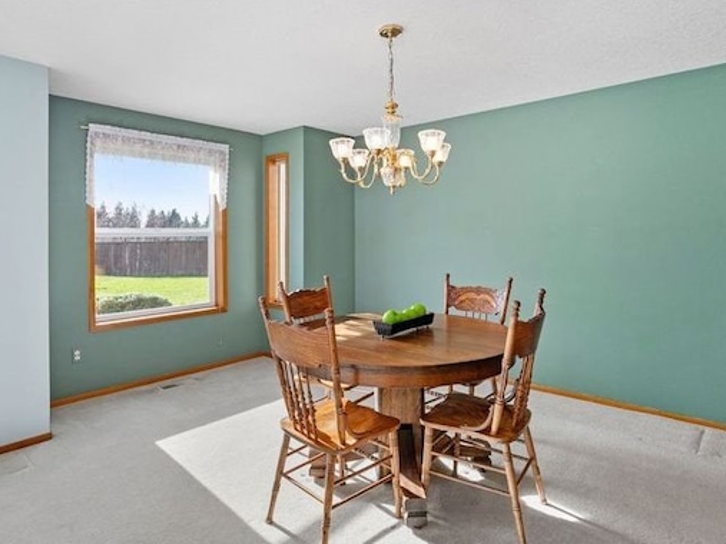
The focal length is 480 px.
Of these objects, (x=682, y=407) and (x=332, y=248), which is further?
(x=332, y=248)

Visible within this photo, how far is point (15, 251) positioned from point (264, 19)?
6.90 feet

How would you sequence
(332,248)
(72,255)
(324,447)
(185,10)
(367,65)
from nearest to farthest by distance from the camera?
(324,447) → (185,10) → (367,65) → (72,255) → (332,248)

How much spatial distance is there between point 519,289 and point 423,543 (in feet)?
8.57

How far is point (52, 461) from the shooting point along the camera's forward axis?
2775 millimetres

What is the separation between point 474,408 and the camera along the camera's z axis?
94.0 inches

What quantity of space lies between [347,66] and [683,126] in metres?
2.38

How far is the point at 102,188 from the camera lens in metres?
4.02

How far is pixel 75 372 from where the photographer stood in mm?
3822

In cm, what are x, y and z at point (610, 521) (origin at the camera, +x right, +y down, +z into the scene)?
(113, 114, 226)

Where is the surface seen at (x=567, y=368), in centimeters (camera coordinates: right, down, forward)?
(168, 79, 402)

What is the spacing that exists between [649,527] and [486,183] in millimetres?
2934

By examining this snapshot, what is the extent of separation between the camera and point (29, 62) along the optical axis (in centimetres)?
295

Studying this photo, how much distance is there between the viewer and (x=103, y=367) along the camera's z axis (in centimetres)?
399

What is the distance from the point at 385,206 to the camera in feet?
16.9

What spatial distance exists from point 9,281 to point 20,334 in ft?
1.13

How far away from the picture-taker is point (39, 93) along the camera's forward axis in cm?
301

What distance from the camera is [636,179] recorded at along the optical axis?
3.63 m

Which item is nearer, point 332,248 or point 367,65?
point 367,65

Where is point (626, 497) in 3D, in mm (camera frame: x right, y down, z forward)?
(1314, 1126, 2471)

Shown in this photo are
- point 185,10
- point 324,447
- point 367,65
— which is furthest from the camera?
point 367,65

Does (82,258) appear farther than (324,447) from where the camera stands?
Yes

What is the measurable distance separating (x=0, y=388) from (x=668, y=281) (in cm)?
452
